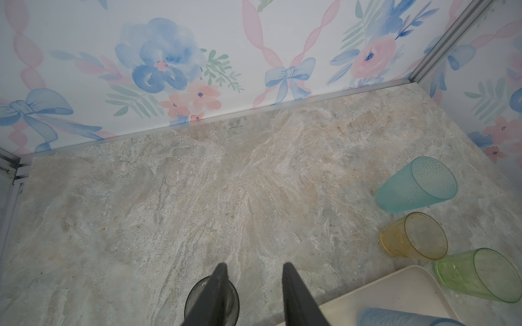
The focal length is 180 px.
1. How far ahead along the tool axis is the short amber tumbler at pixel <414, 240> from the TCP?
[A] 10 in [B] 5 in [C] 15 in [D] 7 in
D
2. By how much, and which way, is the short amber tumbler at pixel <414, 240> off to the side of the gripper?
[A] 11 in left [B] 11 in right
B
